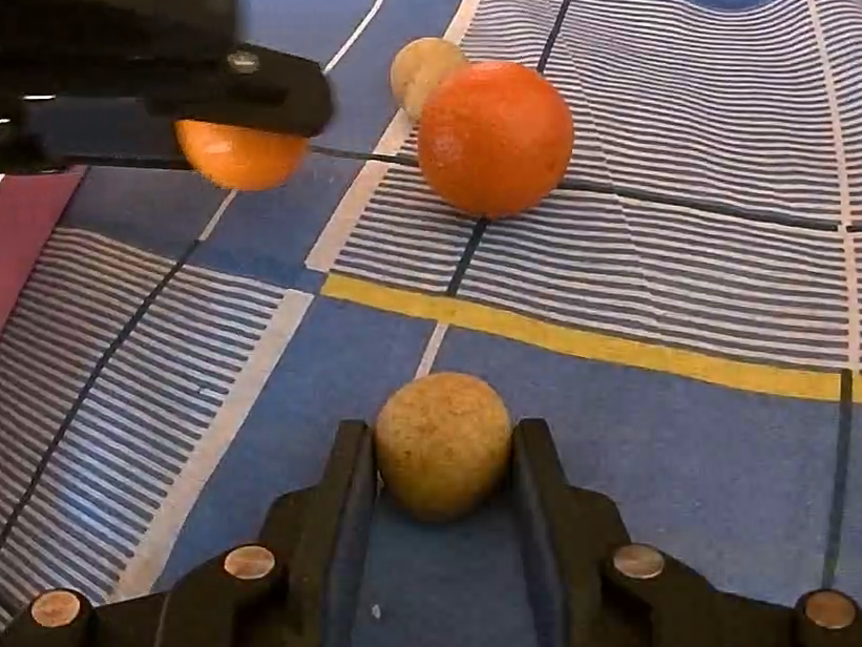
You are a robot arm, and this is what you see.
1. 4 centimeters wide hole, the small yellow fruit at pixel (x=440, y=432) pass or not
yes
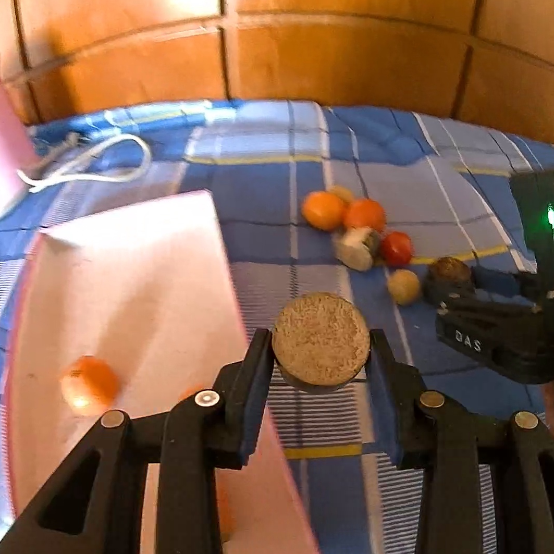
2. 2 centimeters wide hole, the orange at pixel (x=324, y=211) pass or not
no
